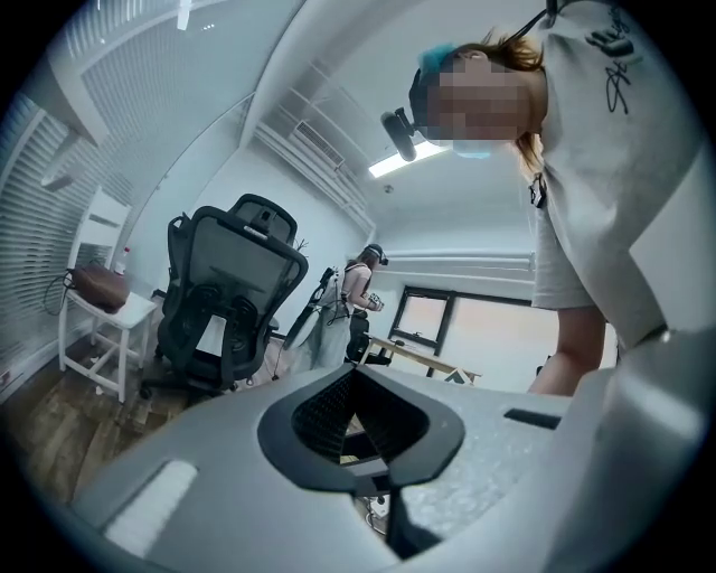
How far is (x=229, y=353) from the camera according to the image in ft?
1.82

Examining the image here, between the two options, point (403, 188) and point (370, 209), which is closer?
point (403, 188)

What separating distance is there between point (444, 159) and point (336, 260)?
106.41 inches

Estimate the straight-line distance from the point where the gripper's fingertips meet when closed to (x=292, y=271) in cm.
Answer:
66.9

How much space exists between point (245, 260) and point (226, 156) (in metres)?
2.42

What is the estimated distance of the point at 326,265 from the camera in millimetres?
3340

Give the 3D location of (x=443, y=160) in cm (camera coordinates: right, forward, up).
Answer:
(138.0, 215.2, 183.8)

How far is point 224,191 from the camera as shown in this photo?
6.497 feet

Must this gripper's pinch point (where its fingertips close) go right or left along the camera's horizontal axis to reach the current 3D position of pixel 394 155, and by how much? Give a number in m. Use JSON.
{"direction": "right", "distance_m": 0.505}

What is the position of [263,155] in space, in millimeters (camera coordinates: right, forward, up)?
(-1630, 2372, 2174)

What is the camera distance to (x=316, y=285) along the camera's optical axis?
10.446 feet

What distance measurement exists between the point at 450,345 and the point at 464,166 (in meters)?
2.74

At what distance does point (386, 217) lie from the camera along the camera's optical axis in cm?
394.9

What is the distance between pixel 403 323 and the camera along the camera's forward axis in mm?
2958

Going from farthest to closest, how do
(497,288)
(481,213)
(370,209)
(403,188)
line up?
1. (370,209)
2. (403,188)
3. (481,213)
4. (497,288)

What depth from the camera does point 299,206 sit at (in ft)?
9.58

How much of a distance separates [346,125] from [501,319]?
12.244 ft

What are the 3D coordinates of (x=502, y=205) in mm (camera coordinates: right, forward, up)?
(2425, 2122, 1191)

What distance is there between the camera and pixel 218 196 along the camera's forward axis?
1.93 m

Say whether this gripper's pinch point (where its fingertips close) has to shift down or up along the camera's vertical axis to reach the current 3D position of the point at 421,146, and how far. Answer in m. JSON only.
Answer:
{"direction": "up", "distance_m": 1.610}

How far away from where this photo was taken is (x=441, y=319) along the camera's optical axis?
8.152 ft

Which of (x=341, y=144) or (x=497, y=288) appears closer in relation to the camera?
(x=497, y=288)

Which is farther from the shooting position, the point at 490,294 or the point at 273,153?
the point at 273,153

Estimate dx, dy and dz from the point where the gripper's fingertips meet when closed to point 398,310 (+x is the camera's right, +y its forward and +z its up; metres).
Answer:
(0.796, 2.934, -0.561)

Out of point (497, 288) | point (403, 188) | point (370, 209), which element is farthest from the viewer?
point (370, 209)

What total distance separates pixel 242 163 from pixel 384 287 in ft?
11.33

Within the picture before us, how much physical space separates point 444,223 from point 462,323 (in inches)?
71.50
